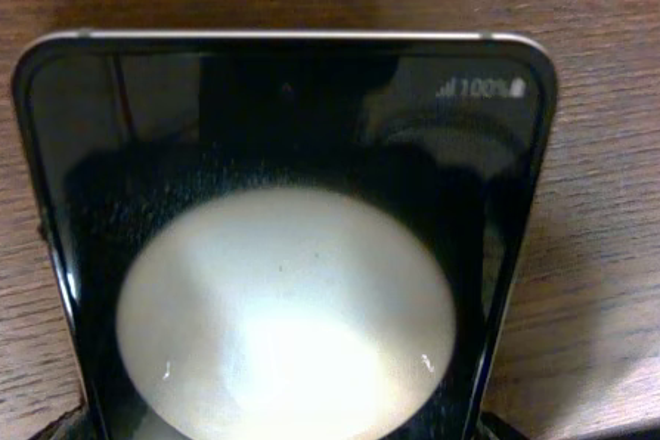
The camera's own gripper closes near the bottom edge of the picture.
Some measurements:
The Euclidean distance from the gripper fingertips to the phone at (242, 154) is 6 cm.
